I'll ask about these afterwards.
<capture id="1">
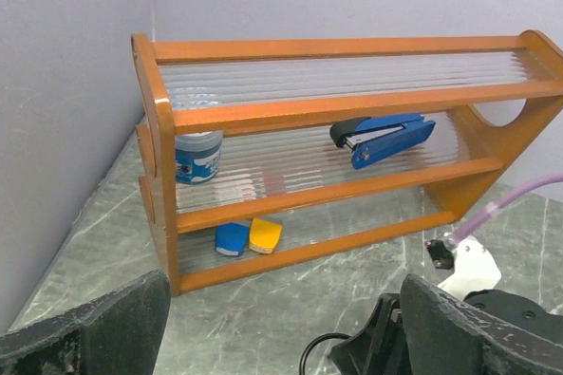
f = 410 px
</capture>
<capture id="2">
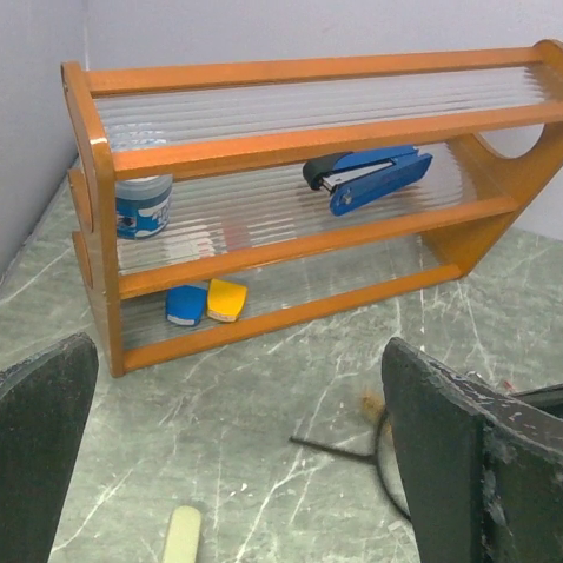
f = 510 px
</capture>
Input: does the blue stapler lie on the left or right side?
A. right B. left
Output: A.
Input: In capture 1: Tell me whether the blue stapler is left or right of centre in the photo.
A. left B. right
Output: B.
